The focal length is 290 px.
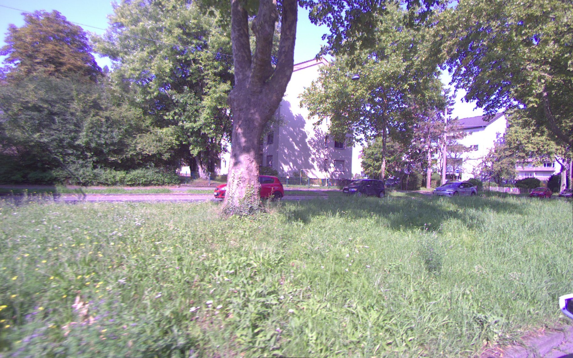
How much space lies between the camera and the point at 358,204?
10.2m

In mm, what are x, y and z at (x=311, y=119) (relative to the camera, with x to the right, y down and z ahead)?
(2736, -7172, 35578)

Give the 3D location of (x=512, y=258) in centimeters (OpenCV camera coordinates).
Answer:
(339, 112, 445)

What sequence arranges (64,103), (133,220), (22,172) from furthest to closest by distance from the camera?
(64,103) > (22,172) > (133,220)

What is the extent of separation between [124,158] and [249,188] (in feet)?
64.3

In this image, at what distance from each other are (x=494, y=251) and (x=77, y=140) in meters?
23.8

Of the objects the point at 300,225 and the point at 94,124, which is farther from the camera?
the point at 94,124

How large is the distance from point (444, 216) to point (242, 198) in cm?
519

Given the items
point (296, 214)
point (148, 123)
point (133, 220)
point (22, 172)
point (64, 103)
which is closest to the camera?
point (133, 220)

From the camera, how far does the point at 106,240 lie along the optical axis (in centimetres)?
457

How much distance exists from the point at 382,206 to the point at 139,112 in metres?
22.1

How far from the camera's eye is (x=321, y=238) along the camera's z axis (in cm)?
505

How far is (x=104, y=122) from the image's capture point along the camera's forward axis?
21024 mm

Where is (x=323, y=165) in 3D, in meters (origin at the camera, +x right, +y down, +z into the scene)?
(4.32, -1.93, 36.83)

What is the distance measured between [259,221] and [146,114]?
915 inches

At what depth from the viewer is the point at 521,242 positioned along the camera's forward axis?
17.1 ft

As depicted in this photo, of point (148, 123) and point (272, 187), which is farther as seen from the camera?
point (148, 123)

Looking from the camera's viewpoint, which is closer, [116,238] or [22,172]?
[116,238]

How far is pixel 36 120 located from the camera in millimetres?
19316

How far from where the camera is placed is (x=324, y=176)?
3724 centimetres

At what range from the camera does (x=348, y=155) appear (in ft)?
127

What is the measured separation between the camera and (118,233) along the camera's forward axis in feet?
16.1

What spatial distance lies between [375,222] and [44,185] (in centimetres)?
2233
